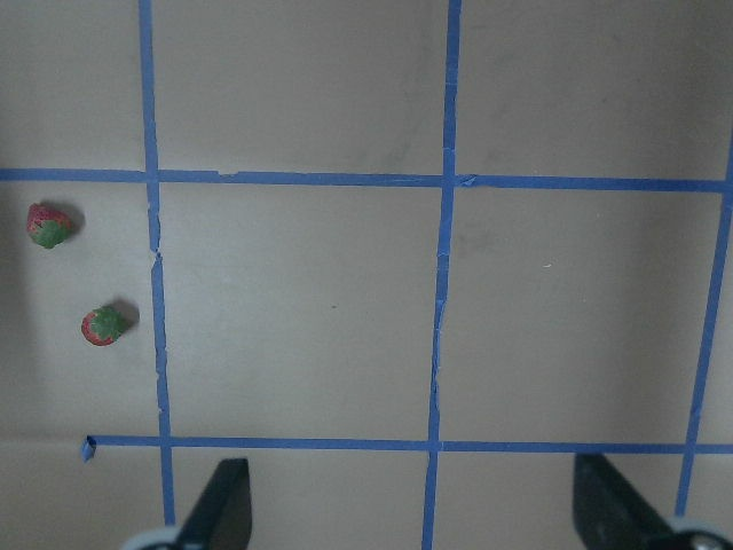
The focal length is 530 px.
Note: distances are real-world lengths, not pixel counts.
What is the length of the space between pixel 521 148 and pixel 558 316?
0.487ft

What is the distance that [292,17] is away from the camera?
0.417 meters

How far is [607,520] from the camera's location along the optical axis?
12.4 cm

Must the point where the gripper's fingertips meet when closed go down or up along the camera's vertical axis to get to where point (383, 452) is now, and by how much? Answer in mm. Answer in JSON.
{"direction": "down", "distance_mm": 102}

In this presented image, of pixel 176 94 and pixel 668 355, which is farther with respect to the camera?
pixel 668 355

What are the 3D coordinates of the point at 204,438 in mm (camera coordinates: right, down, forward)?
(-148, 146, 482)

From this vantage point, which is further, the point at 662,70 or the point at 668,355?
the point at 668,355

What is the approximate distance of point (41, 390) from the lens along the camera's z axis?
47.3 cm

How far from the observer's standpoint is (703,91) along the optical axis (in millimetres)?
429

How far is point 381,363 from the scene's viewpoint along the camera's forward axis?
1.545 ft

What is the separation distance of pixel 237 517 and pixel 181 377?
365mm

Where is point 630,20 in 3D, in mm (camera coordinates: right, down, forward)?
(207, -203, 419)

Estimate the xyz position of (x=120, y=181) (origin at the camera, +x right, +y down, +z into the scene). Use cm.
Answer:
(-20.4, -7.9, 44.0)

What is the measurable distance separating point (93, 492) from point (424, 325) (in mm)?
342

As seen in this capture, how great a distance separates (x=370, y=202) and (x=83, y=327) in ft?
0.845

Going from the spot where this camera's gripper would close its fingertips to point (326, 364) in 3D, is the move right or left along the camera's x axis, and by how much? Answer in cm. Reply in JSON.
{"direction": "left", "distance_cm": 4.9}

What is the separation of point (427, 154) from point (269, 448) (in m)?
0.296

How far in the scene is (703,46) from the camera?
0.423 m

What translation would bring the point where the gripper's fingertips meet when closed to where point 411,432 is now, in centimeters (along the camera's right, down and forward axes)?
(2.7, 8.3, 32.3)

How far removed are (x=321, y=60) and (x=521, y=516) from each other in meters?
0.444

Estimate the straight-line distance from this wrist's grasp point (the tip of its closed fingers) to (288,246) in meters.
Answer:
0.313

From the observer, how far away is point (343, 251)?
0.452 meters

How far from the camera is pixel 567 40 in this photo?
42.1 centimetres

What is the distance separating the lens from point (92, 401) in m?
0.475

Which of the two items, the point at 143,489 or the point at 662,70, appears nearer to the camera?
the point at 662,70
